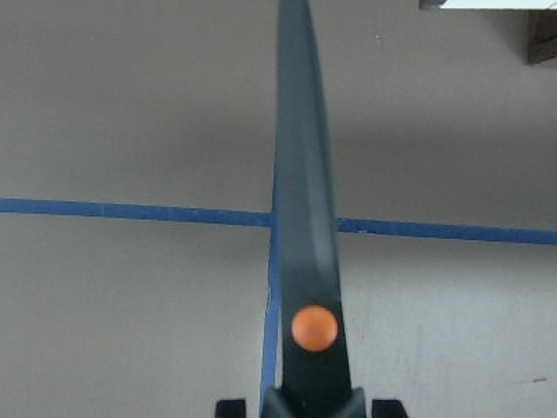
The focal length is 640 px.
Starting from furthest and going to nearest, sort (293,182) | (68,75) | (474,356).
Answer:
(474,356), (68,75), (293,182)

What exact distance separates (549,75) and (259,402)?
302 millimetres

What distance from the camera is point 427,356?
0.46m

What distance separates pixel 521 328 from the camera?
46.2cm

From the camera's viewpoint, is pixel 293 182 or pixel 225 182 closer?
pixel 293 182

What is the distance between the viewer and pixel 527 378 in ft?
1.53

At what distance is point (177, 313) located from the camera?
17.73 inches

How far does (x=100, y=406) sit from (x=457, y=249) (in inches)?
10.86

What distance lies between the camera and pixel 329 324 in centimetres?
14.8

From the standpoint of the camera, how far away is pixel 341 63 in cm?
44.0

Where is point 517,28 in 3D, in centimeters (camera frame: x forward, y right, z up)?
(44.3, 16.3, 12.3)

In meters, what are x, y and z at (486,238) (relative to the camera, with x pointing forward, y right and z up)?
(0.455, 0.146, -0.020)

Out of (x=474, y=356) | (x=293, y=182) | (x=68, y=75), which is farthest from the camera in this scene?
(x=474, y=356)

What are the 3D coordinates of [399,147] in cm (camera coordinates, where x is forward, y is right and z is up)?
(44.7, 8.3, 4.2)

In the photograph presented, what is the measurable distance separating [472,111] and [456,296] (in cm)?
13.0

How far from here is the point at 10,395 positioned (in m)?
0.45

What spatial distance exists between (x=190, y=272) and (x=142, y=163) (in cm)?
8.3

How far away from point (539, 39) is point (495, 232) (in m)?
0.13

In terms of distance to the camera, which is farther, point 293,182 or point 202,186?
point 202,186

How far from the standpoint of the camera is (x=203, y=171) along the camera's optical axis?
44.2 centimetres

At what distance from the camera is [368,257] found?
45.3cm

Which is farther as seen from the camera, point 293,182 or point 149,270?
point 149,270

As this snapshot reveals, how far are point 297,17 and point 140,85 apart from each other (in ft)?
0.94
